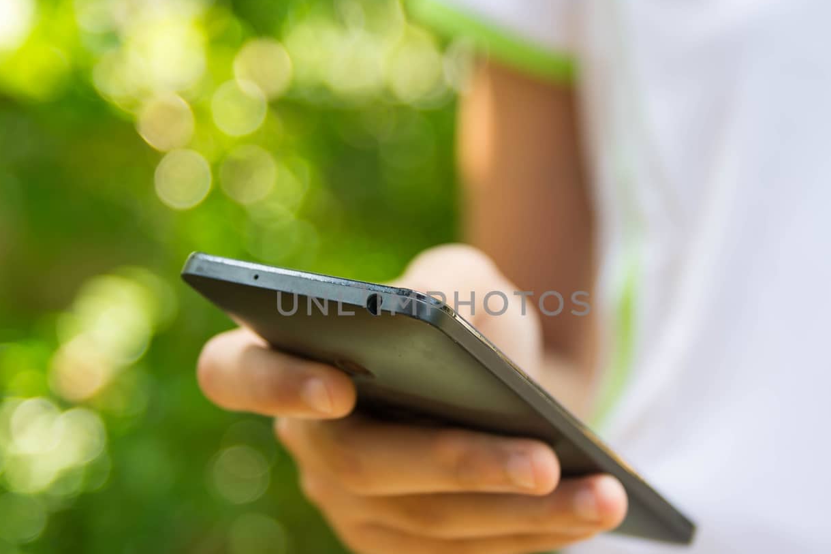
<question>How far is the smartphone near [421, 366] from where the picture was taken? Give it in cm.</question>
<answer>Seen from the camera, the smartphone near [421, 366] lies at a depth of 21.9 cm.</answer>
